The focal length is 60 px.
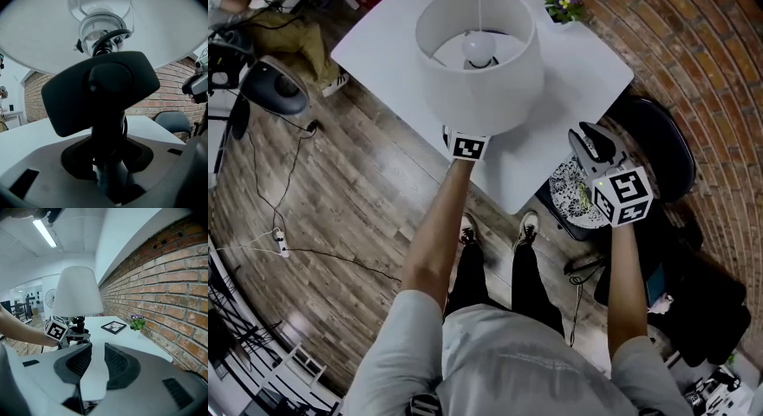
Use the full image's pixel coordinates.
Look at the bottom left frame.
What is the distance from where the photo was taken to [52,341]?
0.600 feet

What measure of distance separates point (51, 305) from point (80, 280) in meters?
2.499

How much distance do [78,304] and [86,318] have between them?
628 millimetres

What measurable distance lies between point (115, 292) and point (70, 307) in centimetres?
85.2

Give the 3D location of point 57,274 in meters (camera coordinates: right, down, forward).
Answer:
(-1.851, -1.549, 1.875)

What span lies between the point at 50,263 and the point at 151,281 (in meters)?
3.444

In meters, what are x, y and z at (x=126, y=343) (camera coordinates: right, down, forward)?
(0.140, 0.190, 0.345)

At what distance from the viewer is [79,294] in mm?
157

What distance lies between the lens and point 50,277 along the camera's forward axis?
5.971 feet

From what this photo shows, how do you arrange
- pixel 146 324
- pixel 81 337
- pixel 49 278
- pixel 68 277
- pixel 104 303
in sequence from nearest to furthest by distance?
pixel 68 277
pixel 81 337
pixel 146 324
pixel 104 303
pixel 49 278

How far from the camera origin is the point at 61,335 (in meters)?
0.179

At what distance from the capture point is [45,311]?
2045mm

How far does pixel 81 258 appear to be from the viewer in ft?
6.379

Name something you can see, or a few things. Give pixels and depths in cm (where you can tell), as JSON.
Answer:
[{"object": "brick wall", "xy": [180, 289]}, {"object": "lamp", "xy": [78, 290], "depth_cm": 15.7}]

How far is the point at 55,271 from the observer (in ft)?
5.914

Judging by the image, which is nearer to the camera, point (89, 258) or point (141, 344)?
point (141, 344)

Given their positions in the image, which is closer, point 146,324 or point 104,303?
point 146,324

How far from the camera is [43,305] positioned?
1.973 meters
